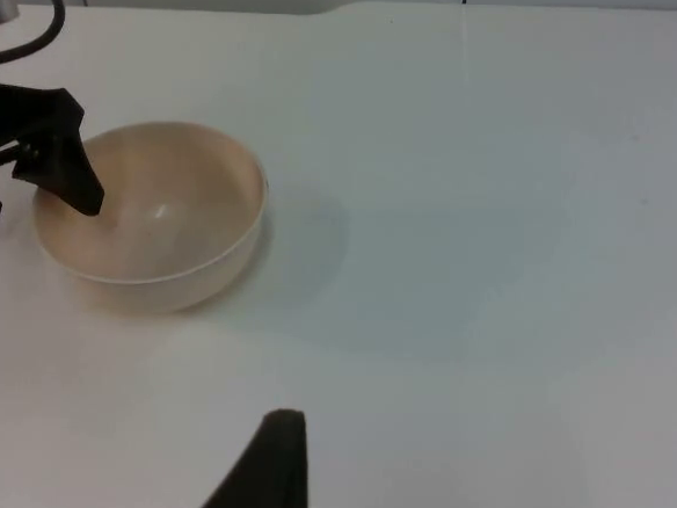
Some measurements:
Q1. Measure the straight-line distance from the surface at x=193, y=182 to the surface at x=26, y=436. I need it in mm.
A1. 203

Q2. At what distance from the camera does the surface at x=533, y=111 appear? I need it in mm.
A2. 612

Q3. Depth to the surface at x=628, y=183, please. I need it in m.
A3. 0.553

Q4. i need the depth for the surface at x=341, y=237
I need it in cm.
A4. 51.8

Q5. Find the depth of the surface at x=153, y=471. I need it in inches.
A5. 15.8

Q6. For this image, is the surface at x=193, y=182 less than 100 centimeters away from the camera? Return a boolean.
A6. True

